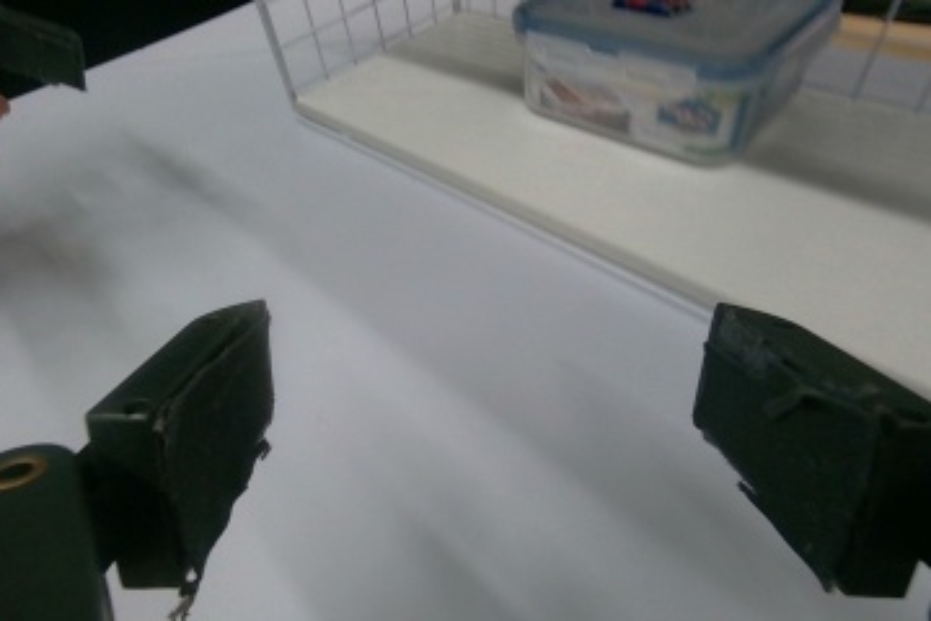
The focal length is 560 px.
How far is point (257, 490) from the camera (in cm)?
18.9
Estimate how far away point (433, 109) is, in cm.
32.0
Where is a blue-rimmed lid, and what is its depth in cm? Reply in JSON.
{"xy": [717, 32], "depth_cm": 22.7}
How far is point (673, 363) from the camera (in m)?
0.200
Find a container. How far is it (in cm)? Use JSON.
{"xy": [668, 73], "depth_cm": 22.6}
